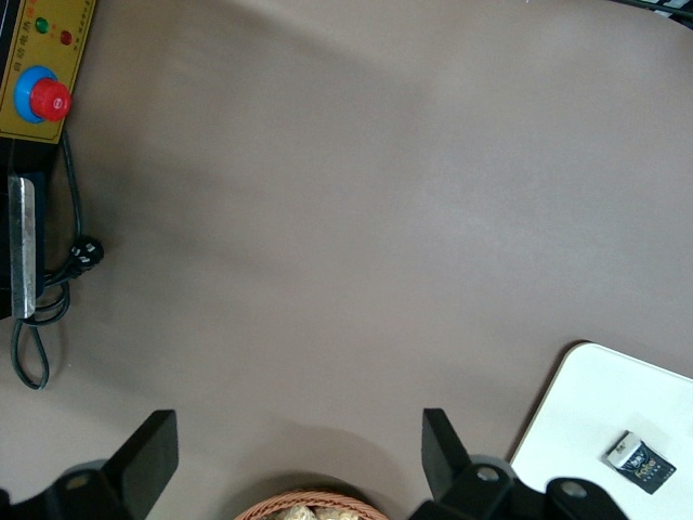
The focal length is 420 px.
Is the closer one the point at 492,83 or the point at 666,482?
the point at 492,83

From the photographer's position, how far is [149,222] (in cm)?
51.5

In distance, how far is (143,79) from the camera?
485mm

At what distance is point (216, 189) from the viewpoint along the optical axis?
1.656 feet

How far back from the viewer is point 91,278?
0.534 m

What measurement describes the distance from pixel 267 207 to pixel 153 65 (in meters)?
0.208

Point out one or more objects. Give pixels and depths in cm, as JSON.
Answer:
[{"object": "cream tray", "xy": [605, 413], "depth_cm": 53.2}]

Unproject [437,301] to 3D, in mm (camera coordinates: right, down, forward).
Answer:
(109, 44, 519)

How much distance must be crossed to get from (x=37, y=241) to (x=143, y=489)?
1.498 feet

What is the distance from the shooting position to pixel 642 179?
0.486 metres

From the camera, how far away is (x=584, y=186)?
19.28 inches

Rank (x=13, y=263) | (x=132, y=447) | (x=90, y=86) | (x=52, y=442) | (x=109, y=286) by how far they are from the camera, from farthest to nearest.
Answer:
1. (x=52, y=442)
2. (x=109, y=286)
3. (x=90, y=86)
4. (x=13, y=263)
5. (x=132, y=447)

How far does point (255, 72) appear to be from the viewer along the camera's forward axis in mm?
482

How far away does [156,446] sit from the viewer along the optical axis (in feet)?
0.386

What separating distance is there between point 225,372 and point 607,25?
608 mm

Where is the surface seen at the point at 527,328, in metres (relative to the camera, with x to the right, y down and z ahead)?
(0.222, 0.078, 0.521)

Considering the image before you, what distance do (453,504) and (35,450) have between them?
71.4cm

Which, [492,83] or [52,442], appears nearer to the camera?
[492,83]
